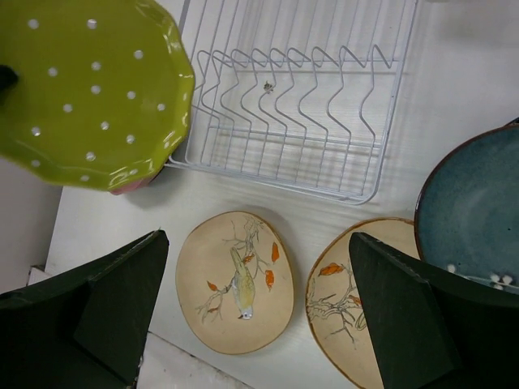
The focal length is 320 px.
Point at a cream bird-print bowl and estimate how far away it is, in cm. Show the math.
Pixel: (235, 279)
Opposite edges: (212, 218), (256, 349)
Span in the image = √((256 − 212)² + (349 − 218)²) = 138 px
True span ≈ 19.5 cm
Distance = focal length × true span ÷ span in the image = 320 × 19.5 ÷ 138 = 45.2 cm
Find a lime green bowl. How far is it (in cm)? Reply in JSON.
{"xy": [96, 109], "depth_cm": 29.2}
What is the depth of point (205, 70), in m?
0.56
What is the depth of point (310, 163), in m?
0.45
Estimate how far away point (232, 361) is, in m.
0.47
